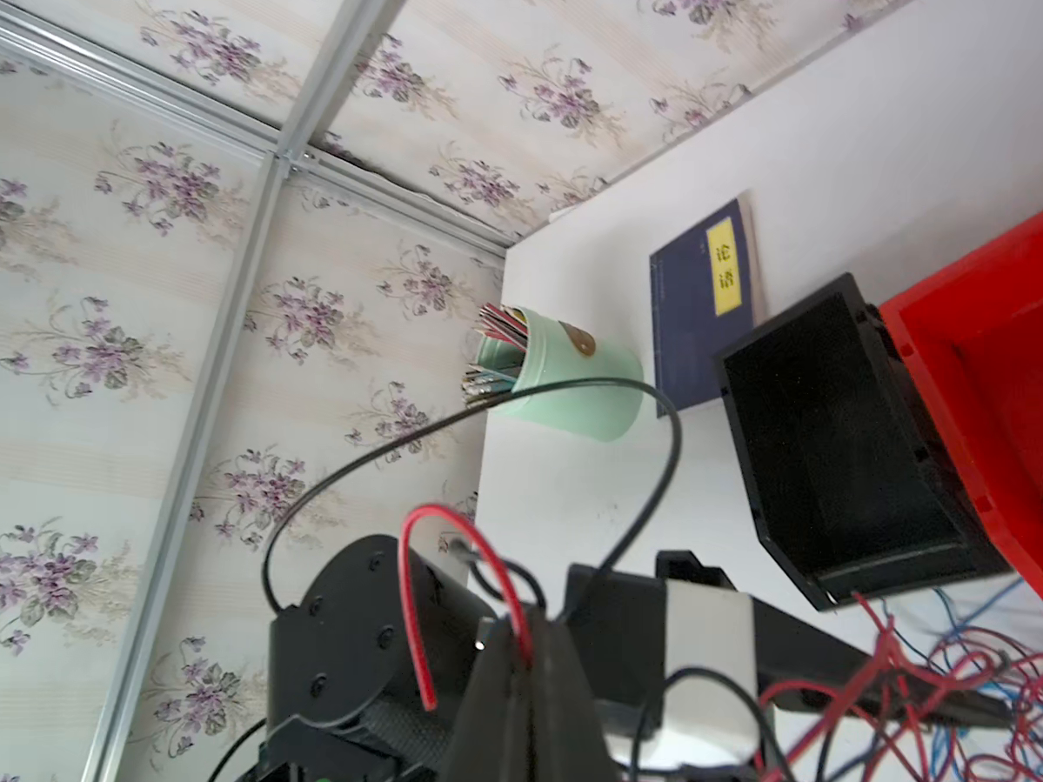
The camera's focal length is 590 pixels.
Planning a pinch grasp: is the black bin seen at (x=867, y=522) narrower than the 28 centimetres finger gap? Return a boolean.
true

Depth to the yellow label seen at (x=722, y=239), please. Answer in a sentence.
The yellow label seen at (x=722, y=239) has a depth from the camera of 59 centimetres.

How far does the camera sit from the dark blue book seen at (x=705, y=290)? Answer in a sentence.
The distance between the camera and the dark blue book seen at (x=705, y=290) comes out to 59 centimetres.

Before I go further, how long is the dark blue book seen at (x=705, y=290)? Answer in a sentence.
The maximum extent of the dark blue book seen at (x=705, y=290) is roughly 18 centimetres.

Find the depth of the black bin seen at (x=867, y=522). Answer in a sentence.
The estimated depth of the black bin seen at (x=867, y=522) from the camera is 42 centimetres.

